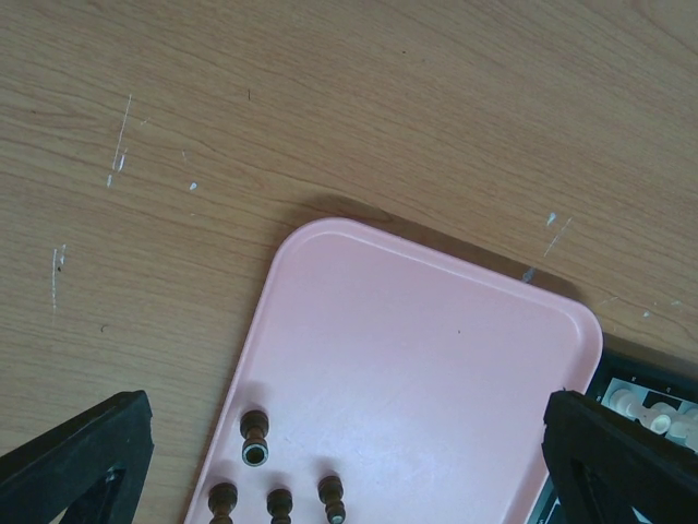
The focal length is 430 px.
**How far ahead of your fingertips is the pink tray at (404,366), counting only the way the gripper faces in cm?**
13.9 cm

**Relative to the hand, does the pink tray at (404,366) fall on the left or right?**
right

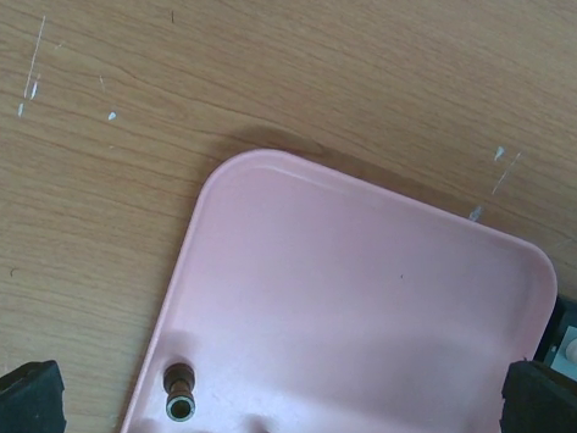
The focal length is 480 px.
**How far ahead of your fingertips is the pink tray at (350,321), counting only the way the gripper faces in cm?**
14.9 cm

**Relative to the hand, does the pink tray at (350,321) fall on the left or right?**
right

